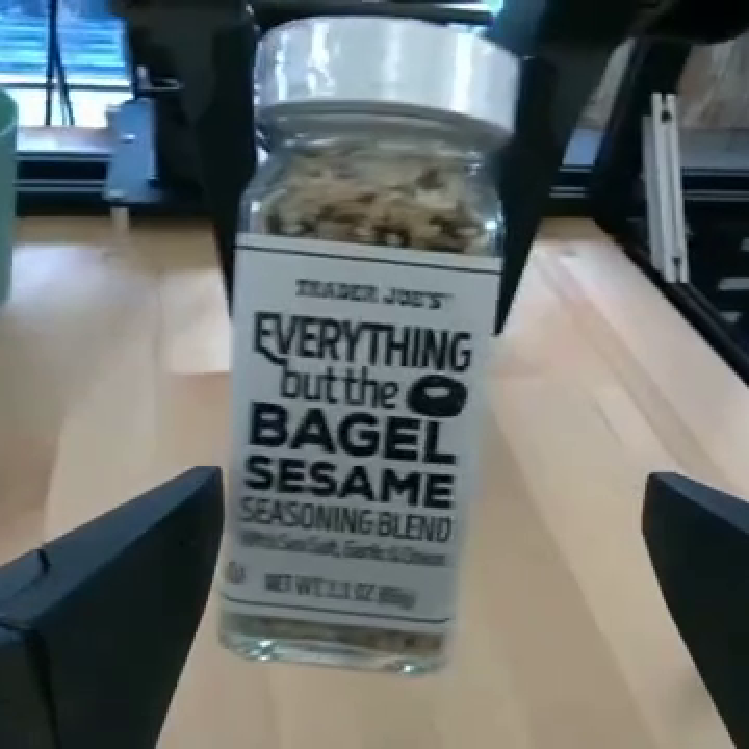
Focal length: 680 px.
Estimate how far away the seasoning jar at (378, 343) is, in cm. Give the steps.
Actual span ≈ 4.3 cm
Edge pixels: (233, 329), (488, 354)
Span in pixels = √((488 − 233)² + (354 − 329)²) = 256 px
Depth = focal length × actual span ÷ span in pixels = 680 × 4.3 ÷ 256 = 11.4 cm
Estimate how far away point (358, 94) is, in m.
0.104
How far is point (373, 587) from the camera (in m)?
0.121
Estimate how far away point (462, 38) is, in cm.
10.8
